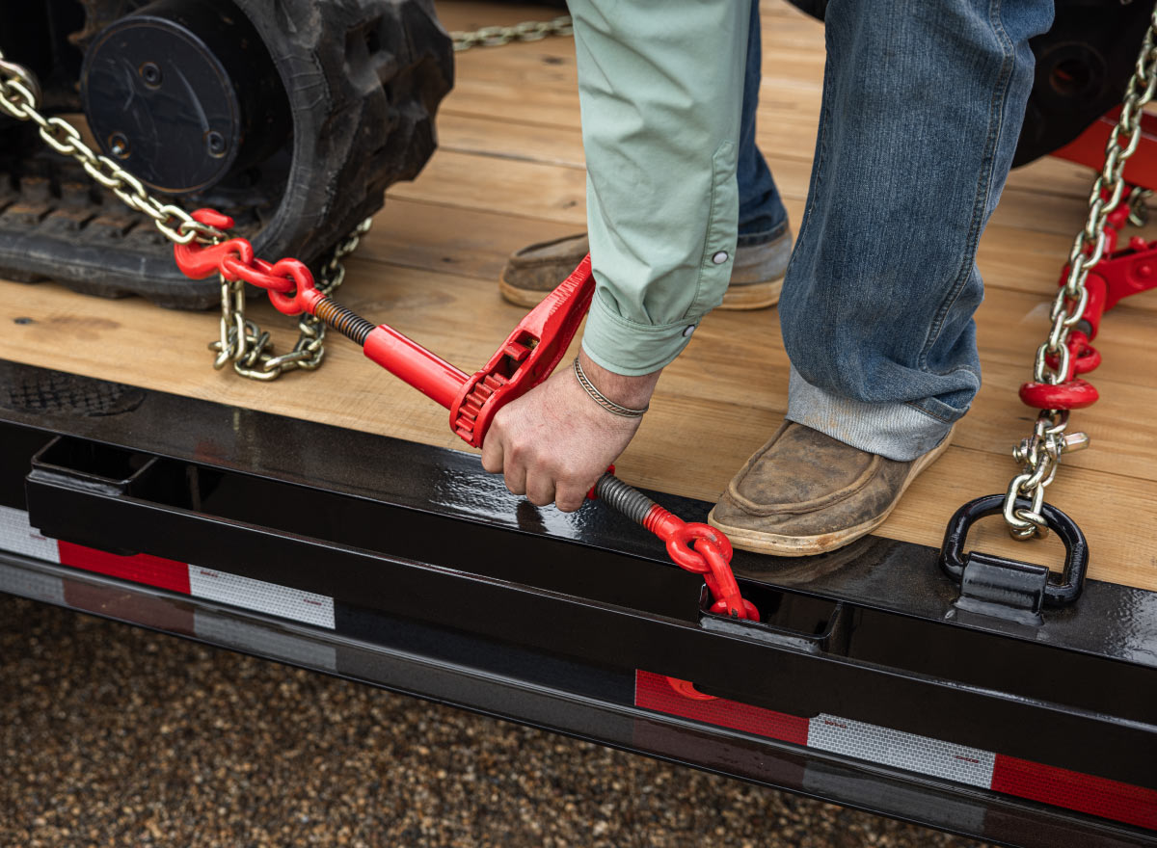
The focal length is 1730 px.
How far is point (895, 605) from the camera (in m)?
1.384
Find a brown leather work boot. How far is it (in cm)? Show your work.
Pixel: (571, 252)
Edge pixels: (503, 271), (783, 271)
Size in the image = 783 - 503 = 280 px
Physical size: about 30.7 cm
Distance from the camera = focal length * physical size / size in the image = 1730 * 30.7 / 280 = 189.7 cm
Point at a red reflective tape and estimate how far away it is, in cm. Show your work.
Pixel: (718, 710)
Edge pixels: (635, 688), (806, 734)
Size in the image = sqrt((806 - 635)^2 + (734 - 688)^2) = 177 px
Physical size: about 14.7 cm
Distance from the camera = focal length * physical size / size in the image = 1730 * 14.7 / 177 = 143.7 cm
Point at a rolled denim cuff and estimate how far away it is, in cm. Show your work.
Pixel: (866, 421)
Edge pixels: (788, 399), (942, 441)
Size in the image = sqrt((942 - 788)^2 + (441 - 399)^2) = 160 px
Physical size: about 13.9 cm
Distance from the camera = focal length * physical size / size in the image = 1730 * 13.9 / 160 = 150.3 cm
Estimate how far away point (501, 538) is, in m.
1.458
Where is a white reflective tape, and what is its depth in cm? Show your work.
Pixel: (901, 751)
Edge pixels: (808, 728), (990, 772)
Size in the image = sqrt((990 - 808)^2 + (772 - 728)^2) = 187 px
Physical size: about 15.1 cm
Distance from the camera = focal length * physical size / size in the image = 1730 * 15.1 / 187 = 139.7 cm
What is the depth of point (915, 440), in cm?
151.3
